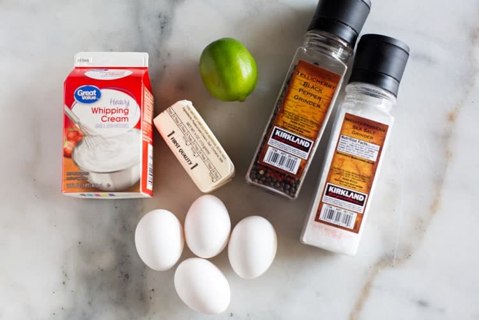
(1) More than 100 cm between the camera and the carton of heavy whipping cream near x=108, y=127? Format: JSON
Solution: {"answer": false}
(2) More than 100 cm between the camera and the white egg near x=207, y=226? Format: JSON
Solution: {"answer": false}
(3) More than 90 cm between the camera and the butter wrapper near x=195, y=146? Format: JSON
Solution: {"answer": false}
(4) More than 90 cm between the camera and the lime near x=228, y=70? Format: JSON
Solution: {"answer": false}
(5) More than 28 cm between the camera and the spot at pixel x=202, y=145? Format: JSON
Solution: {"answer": true}
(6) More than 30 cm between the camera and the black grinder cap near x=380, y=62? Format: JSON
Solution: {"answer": true}
